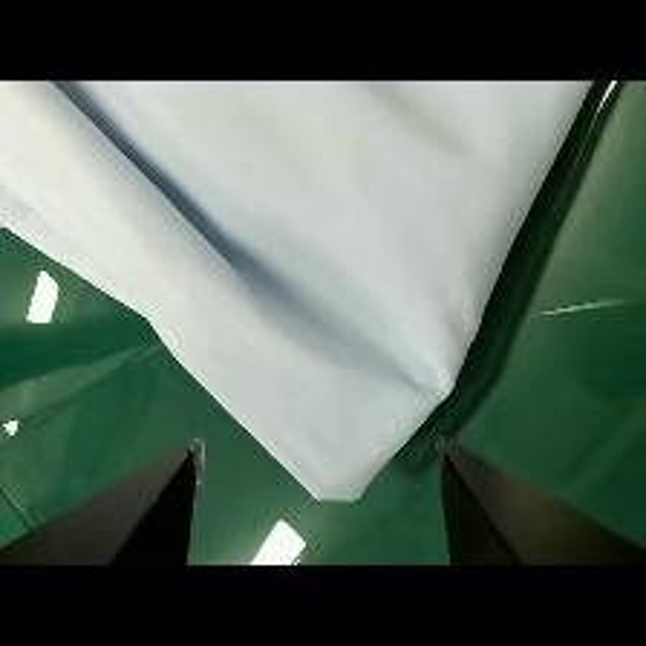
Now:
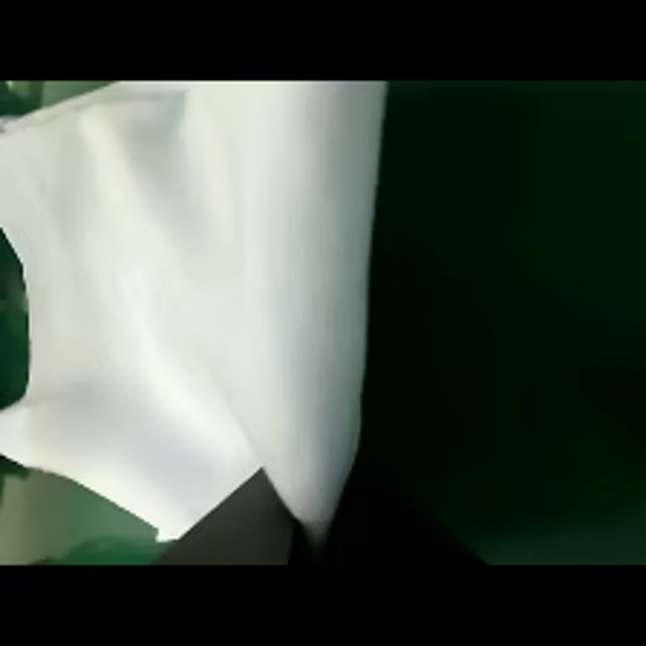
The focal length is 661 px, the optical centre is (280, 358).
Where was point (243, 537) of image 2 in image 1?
on the gripper
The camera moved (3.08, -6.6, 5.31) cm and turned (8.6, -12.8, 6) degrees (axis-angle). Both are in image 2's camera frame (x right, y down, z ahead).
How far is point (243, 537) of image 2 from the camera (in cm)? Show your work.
Match in image 1: it moves with the camera, so can't triangulate
Estimated depth: about 11.2 cm
